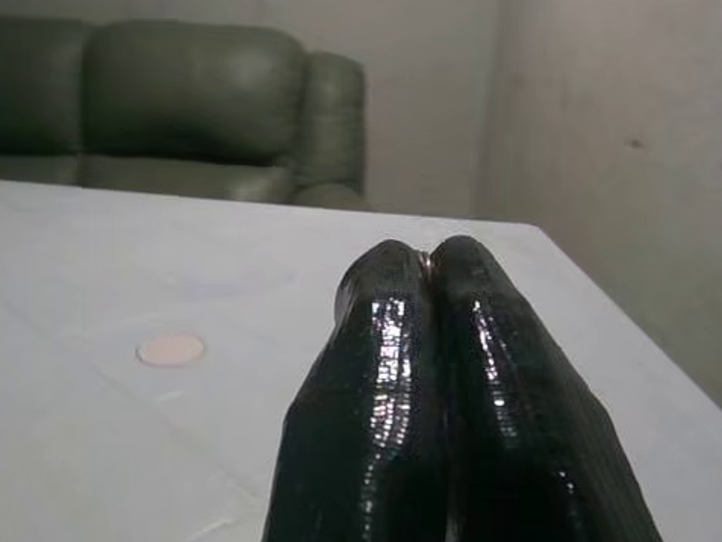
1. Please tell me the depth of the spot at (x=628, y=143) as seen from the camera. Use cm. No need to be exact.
87 centimeters
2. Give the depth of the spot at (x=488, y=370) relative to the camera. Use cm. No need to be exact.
7 centimeters
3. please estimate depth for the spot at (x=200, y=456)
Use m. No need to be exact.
0.35 meters
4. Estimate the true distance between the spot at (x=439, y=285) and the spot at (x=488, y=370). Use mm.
20 millimeters
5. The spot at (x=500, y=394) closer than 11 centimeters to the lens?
yep
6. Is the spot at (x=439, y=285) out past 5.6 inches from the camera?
nope
